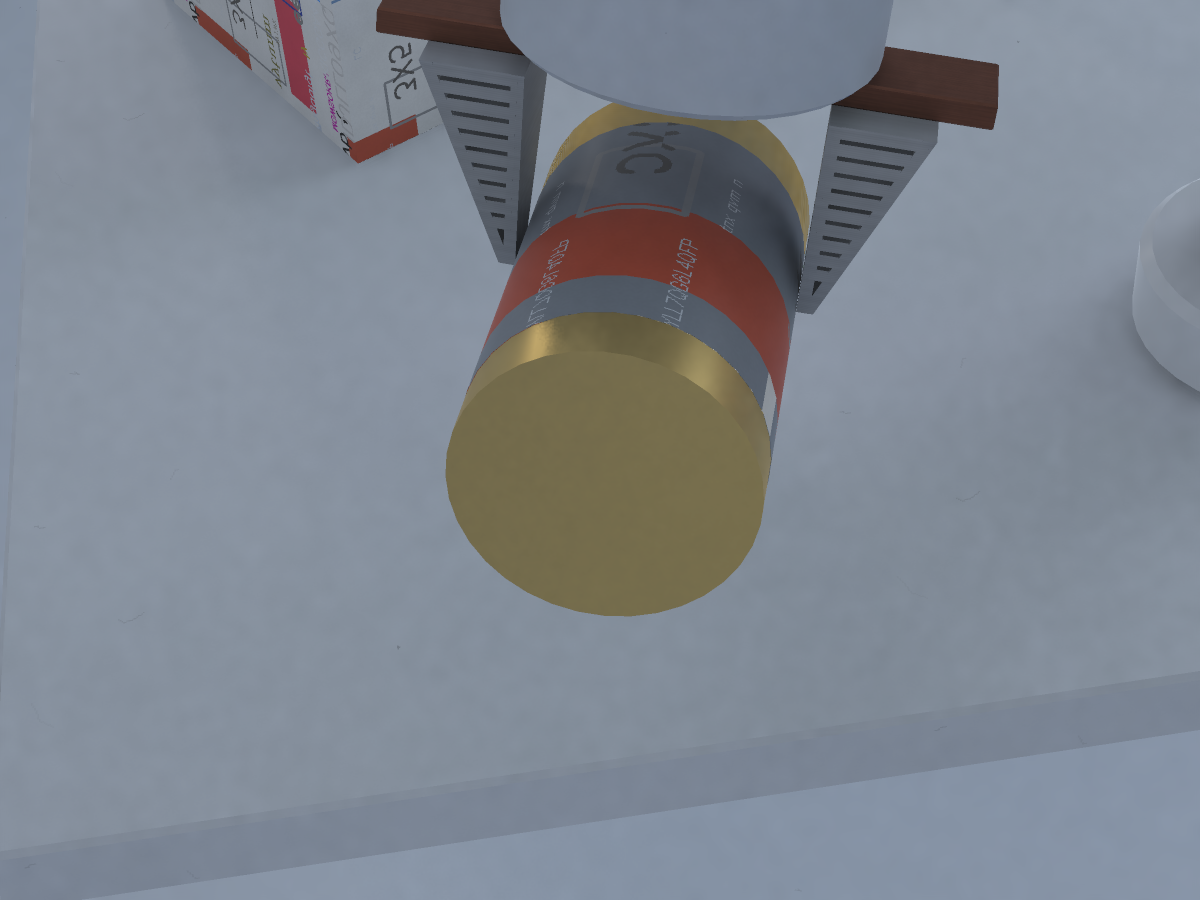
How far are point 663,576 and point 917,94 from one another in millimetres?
115

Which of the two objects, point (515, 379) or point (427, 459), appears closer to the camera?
point (515, 379)

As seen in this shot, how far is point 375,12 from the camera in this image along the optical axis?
91.1 centimetres

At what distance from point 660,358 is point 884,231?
0.465 meters

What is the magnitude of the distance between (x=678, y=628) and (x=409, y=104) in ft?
0.961

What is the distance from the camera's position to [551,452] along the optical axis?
46.5 centimetres

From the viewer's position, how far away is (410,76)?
0.941 meters

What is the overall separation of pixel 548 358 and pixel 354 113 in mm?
503

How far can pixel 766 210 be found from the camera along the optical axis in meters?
0.520

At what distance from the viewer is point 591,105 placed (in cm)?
97.0

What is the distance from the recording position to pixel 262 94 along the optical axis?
3.248 ft

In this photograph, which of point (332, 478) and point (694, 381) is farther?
point (332, 478)

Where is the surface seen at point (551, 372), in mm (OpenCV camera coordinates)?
(-9, -15, 454)

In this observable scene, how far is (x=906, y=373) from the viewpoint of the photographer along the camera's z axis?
84.2cm

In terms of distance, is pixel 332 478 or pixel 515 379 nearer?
pixel 515 379

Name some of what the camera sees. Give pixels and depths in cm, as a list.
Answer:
- bottle [636,365]: 45.0 cm

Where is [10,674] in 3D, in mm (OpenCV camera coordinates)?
(-194, 74, 765)

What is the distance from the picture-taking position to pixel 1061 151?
929 mm
